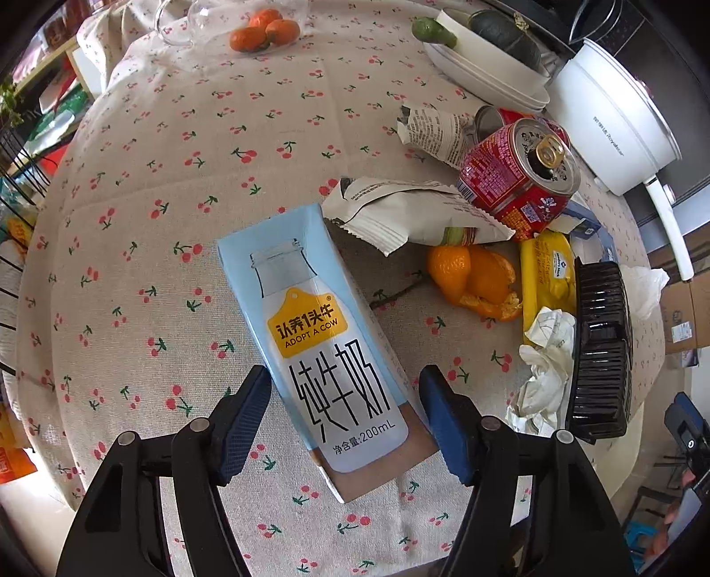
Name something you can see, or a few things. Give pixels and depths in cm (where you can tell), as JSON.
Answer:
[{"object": "yellow packet", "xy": [546, 271], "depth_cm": 16.1}, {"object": "black plastic tray", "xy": [604, 351]}, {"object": "opened red drink can", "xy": [510, 178], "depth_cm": 11.2}, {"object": "cherry-print tablecloth", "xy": [155, 266], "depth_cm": 12.5}, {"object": "white snack wrapper", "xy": [408, 213], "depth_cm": 10.5}]

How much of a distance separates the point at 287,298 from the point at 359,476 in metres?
0.074

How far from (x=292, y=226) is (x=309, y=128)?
0.110m

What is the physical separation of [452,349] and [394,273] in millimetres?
55

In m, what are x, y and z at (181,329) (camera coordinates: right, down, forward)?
(-0.085, 0.016, 0.121)

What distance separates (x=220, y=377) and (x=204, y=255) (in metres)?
0.065

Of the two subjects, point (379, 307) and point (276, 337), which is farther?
point (379, 307)

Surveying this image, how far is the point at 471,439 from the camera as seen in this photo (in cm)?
6.7

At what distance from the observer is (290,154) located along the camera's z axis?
156 millimetres

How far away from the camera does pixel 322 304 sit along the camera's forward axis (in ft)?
0.330

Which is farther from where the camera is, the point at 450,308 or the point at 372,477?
the point at 450,308

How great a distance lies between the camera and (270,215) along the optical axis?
0.470 feet

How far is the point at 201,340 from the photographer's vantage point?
12.2 cm

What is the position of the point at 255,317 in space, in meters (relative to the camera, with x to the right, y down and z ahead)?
(-0.034, 0.007, 0.097)

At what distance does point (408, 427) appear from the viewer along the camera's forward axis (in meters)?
0.096

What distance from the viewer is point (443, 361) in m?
0.143

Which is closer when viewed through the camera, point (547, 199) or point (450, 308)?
point (547, 199)

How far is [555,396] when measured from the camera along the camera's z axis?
0.353 ft
